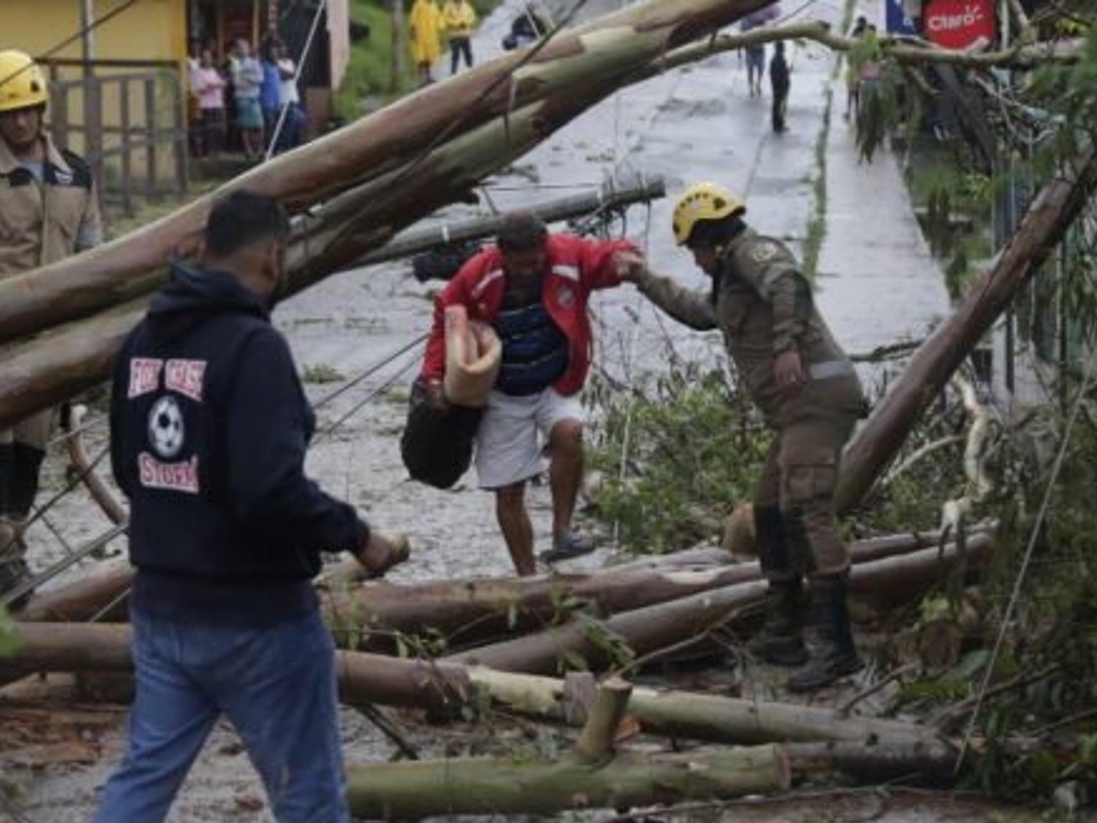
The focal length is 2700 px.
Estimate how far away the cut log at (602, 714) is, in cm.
730.9
